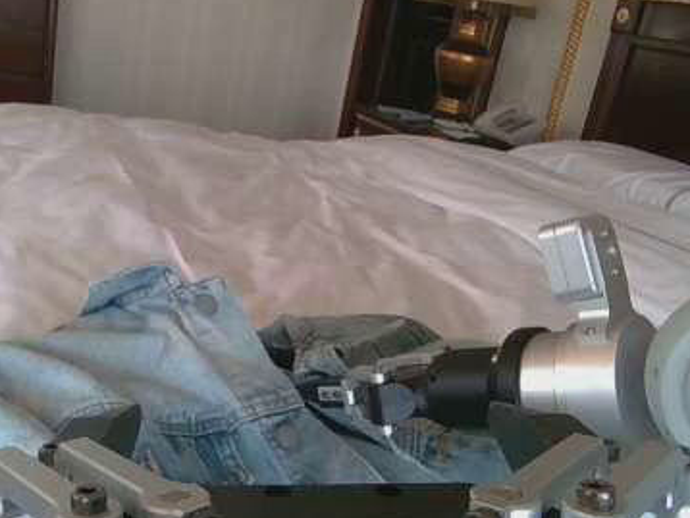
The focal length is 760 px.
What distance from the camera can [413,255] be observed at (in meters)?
1.080

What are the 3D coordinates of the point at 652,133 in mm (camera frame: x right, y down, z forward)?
(856, -351, 2203)

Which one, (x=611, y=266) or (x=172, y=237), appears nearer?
(x=611, y=266)

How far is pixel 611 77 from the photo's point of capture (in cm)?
232.4

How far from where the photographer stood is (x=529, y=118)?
2442 mm

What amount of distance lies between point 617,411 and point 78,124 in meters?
1.260

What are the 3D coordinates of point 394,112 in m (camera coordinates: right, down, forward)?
(0.164, -0.499, 2.615)

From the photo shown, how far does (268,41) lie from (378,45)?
1.768ft

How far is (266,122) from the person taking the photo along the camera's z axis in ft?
12.115

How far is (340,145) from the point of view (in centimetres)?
179.9

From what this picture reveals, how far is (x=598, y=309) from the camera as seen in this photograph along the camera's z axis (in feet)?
1.292

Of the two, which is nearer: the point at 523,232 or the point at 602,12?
the point at 523,232

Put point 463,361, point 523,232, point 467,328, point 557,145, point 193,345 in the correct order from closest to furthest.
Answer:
point 463,361 → point 193,345 → point 467,328 → point 523,232 → point 557,145

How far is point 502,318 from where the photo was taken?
0.907 m

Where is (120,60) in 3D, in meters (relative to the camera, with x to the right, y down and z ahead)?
(-0.987, -0.872, 3.257)

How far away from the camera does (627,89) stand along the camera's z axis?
2275 mm

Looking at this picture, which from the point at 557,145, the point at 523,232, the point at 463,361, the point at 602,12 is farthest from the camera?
the point at 602,12

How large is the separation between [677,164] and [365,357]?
1.607 metres

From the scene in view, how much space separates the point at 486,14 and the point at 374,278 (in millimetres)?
1920

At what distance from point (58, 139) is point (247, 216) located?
0.417 metres

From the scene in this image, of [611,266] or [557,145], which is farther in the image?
[557,145]

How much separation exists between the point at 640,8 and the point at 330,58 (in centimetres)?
178.3

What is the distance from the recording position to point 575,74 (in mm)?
2488
